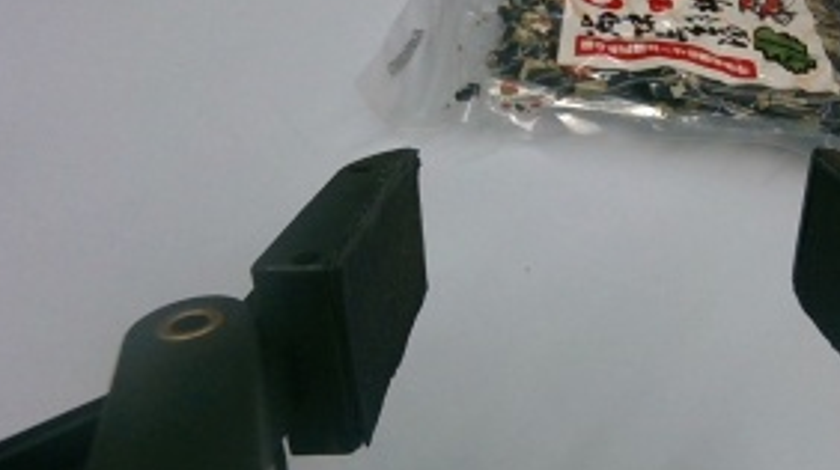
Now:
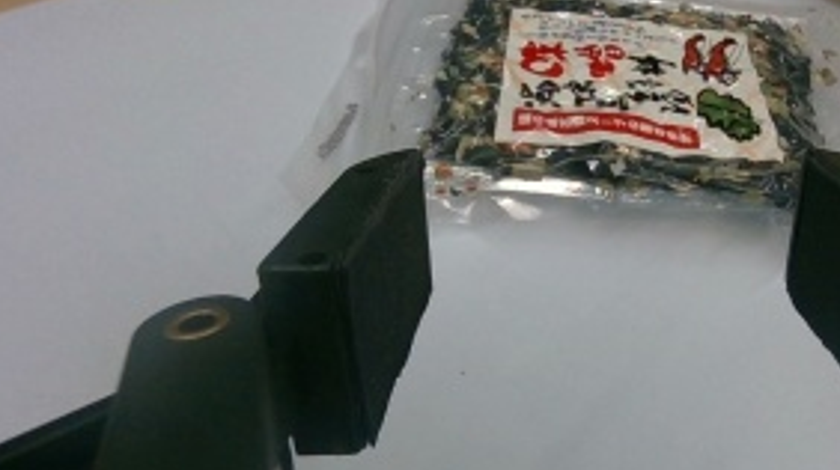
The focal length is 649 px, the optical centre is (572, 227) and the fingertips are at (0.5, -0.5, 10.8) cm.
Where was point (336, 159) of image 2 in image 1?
[404, 78]
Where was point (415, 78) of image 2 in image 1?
[480, 6]
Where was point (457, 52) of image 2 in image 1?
out of view
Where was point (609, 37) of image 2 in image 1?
out of view
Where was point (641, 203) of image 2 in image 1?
[700, 125]
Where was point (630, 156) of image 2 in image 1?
[689, 80]
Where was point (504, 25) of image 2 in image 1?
out of view
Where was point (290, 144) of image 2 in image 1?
[364, 57]
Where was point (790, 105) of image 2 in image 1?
out of view
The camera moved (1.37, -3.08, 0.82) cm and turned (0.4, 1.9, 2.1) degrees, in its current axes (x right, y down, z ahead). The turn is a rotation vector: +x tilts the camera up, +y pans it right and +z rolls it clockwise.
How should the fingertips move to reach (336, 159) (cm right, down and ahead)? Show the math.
In image 1: (404, 78)
Lens distortion: small
With the camera's turn undone = (404, 78) rotated by (-0.4, -1.9, -2.1) degrees = (376, 88)
Parallax in y = 88 − 159 = -71 px
Pixels from centre = 88 − 227 = -139 px
Depth = (focal length × move down − pixels from centre × move ahead) / parallax = (649 × (-3.08) − (-139) × 0.82) / (-71) = (-1998.92 − (-113.98)) / (-71) = -1884.94 / (-71) = 26.5 cm
Right of the camera = (x − centre x) × depth / focal length = (336 − 572) × 26.5 / 649 = -9.6 cm
Down from the camera = (y − centre y) × depth / focal length = (159 − 227) × 26.5 / 649 = -2.8 cm
From the fingertips = (right, down, depth) − fingertips = (-9.6, -2.8, 26.5) − (0.5, -0.5, 10.8) = (-10.1, -2.3, 15.7) cm
Would closing now pinch that exact spot? no
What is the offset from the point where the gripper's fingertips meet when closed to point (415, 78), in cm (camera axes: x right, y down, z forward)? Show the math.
In image 1: (480, 6)
Lens distortion: small
With the camera's turn undone = (480, 6) rotated by (-0.4, -1.9, -2.1) degrees = (450, 14)
Parallax in y = 14 − 78 = -64 px
Pixels from centre = 14 − 227 = -213 px
Depth = (focal length × move down − pixels from centre × move ahead) / parallax = (649 × (-3.08) − (-213) × 0.82) / (-64) = (-1998.92 − (-174.66)) / (-64) = -1824.26 / (-64) = 28.5 cm
Right of the camera = (x − centre x) × depth / focal length = (415 − 572) × 28.5 / 649 = -6.9 cm
Down from the camera = (y − centre y) × depth / focal length = (78 − 227) × 28.5 / 649 = -6.5 cm
From the fingertips = (right, down, depth) − fingertips = (-6.9, -6.5, 28.5) − (0.5, -0.5, 10.8) = (-7.4, -6.0, 17.7) cm
Would closing now pinch that exact spot? no
